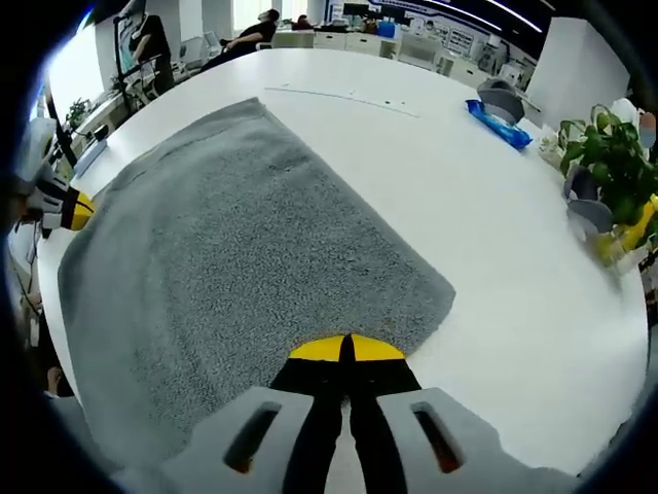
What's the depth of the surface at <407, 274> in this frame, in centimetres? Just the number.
13.4
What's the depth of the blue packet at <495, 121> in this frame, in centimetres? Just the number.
32.9
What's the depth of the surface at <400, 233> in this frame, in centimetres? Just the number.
16.7
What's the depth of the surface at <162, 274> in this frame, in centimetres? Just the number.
11.7
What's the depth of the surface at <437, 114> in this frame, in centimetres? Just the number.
32.3
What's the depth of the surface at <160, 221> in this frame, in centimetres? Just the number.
14.1
